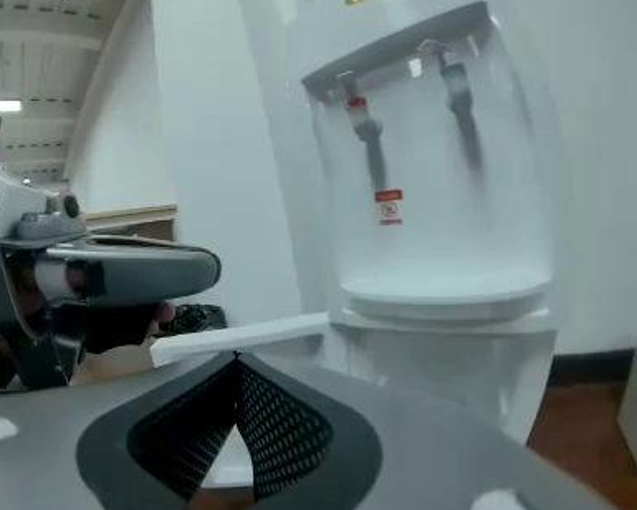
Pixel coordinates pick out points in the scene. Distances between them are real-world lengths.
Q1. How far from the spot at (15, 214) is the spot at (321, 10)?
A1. The real-world distance between the spot at (321, 10) and the spot at (15, 214) is approximately 40.8 centimeters.

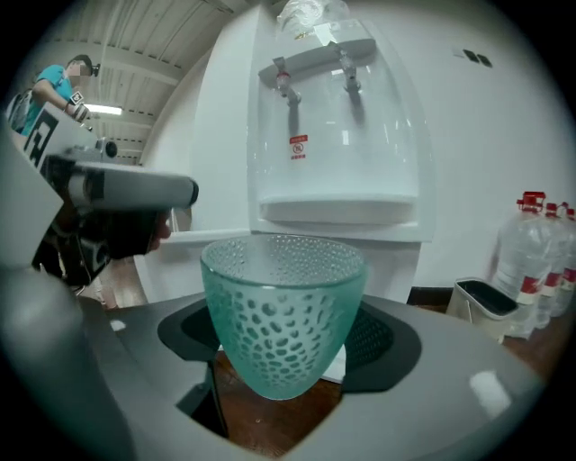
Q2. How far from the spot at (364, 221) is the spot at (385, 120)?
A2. The real-world distance between the spot at (385, 120) and the spot at (364, 221) is approximately 16.3 centimeters.

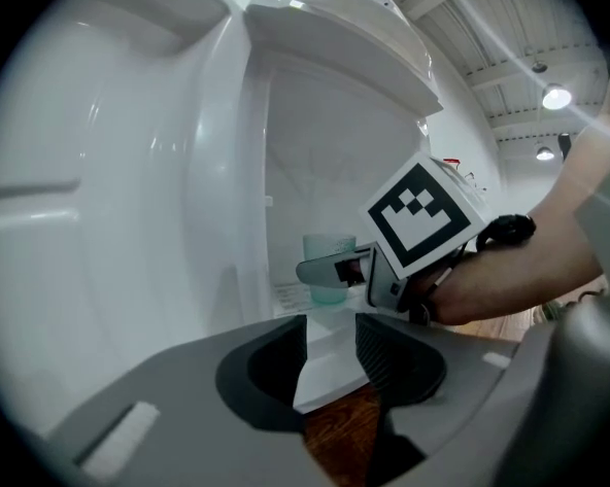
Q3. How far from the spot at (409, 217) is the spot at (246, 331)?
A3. The real-world distance between the spot at (246, 331) and the spot at (409, 217) is approximately 12.2 centimeters.

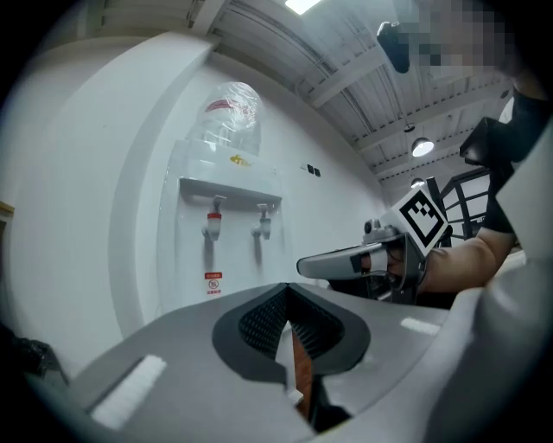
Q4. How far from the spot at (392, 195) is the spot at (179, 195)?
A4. The real-world distance between the spot at (179, 195) and the spot at (392, 195) is approximately 662.1 centimeters.

